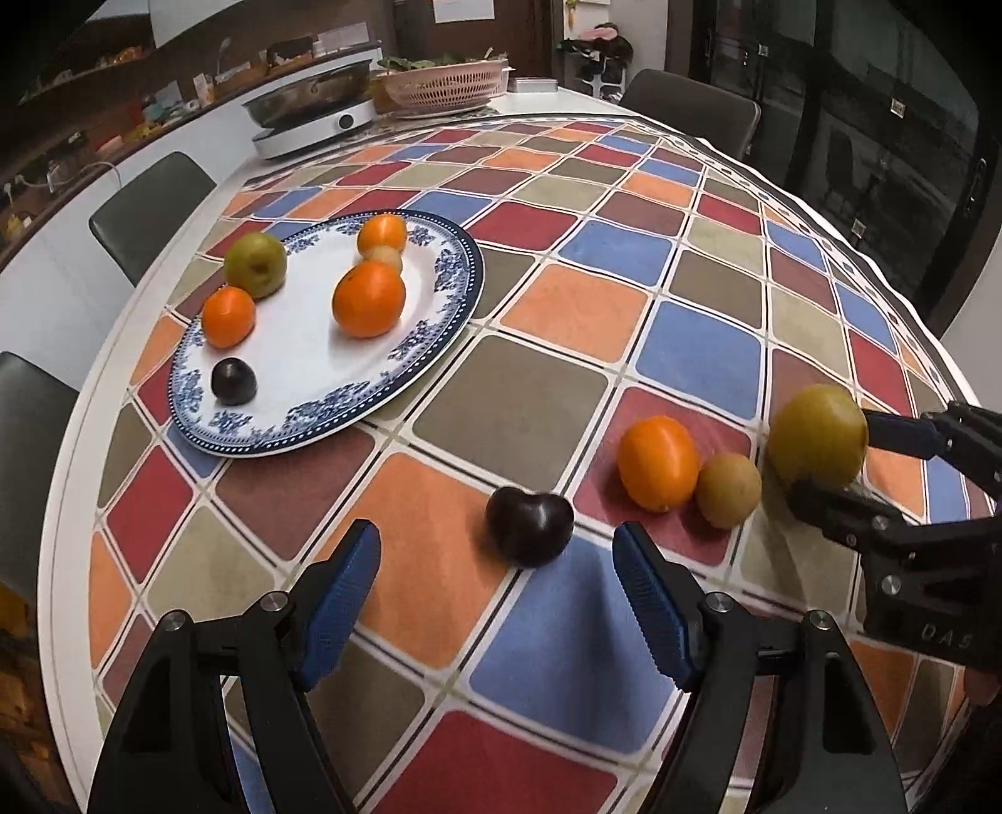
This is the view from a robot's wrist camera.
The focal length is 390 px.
(1) Depth reading at the small brown fruit? No need to be exact.
Solution: 118 mm
(2) In terms of distance to the camera, which is greater: the dark plum or the blue-patterned plate?
Solution: the blue-patterned plate
(3) What distance separates the big yellow pear from the camera? No need to be exact.
Solution: 109 mm
(4) The dark plum: how wide? No need to be exact.
Solution: 29 mm
(5) Measure the dark plum seen at (530, 525) to the blue-patterned plate seen at (431, 351), straight line. No need to be exact.
Solution: 91 mm
(6) What's the length of the vector from the small brown fruit seen at (729, 489) to the big yellow pear seen at (817, 436)? No need to be exact.
Solution: 45 mm
